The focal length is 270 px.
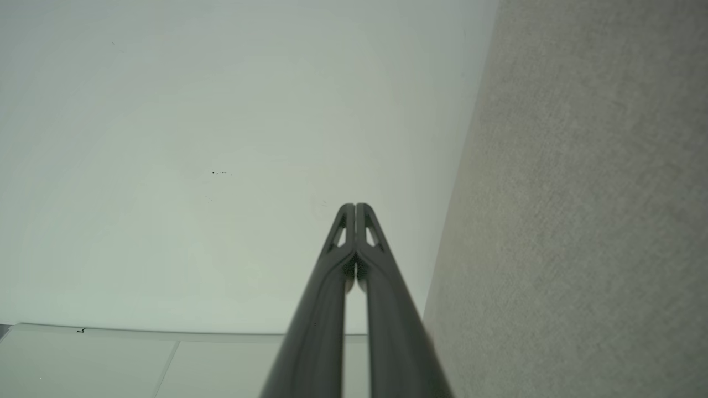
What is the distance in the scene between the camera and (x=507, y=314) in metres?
0.227

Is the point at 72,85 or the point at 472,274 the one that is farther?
the point at 72,85

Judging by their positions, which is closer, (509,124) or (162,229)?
(509,124)

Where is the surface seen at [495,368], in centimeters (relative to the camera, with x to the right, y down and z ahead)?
(13.2, 16.0, 24.4)

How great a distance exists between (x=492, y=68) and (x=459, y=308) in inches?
11.02

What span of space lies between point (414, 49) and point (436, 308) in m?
0.460

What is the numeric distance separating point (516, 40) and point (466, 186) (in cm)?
16.3

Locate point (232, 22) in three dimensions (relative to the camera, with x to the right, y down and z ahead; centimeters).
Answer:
(-21.5, -30.8, 47.1)

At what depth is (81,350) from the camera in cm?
76.0

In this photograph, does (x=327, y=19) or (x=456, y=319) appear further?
(x=327, y=19)

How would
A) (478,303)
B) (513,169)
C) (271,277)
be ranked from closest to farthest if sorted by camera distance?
(513,169) → (478,303) → (271,277)

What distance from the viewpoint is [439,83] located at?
517 mm

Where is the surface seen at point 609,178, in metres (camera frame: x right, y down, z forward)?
(0.134, -0.009, 0.136)

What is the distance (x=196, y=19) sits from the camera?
46.8 centimetres

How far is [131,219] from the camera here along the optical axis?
2.182 feet

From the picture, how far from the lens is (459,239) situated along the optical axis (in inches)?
13.77

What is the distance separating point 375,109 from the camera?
54.6 centimetres

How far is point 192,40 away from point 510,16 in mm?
516

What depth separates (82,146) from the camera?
572 millimetres

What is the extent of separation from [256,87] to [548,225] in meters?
0.529

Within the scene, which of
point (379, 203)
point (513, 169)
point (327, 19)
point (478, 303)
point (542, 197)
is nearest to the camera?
point (542, 197)

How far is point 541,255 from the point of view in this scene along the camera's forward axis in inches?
7.32

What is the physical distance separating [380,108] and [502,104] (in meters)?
0.327
